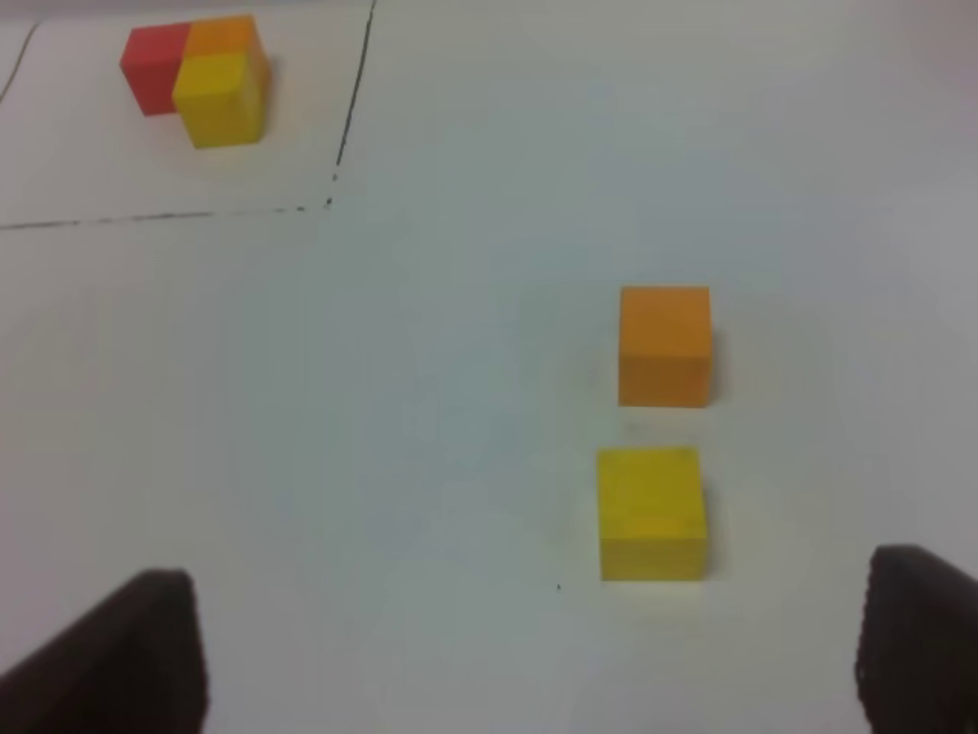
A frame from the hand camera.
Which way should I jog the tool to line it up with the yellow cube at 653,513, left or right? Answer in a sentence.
The lateral correction needed for the yellow cube at 653,513 is to the right.
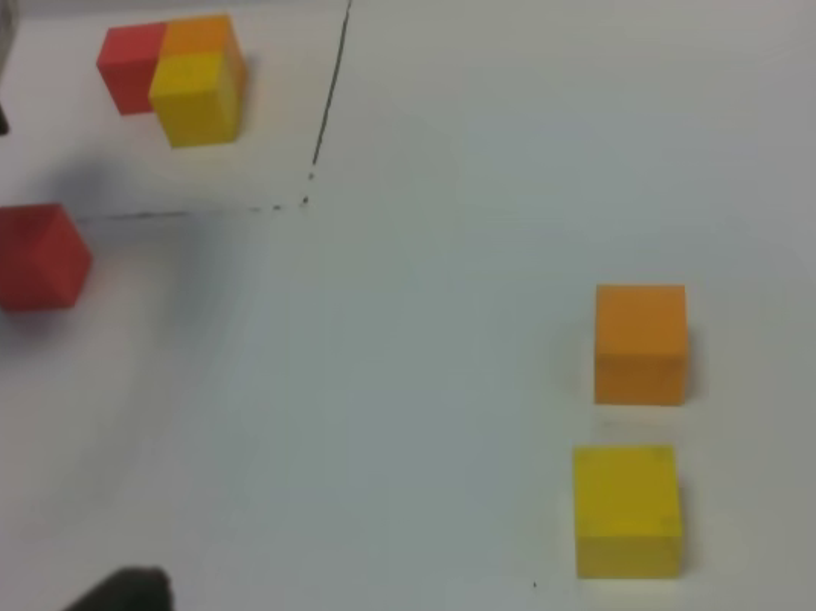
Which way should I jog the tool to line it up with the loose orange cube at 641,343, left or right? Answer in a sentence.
The lateral correction needed for the loose orange cube at 641,343 is to the right.
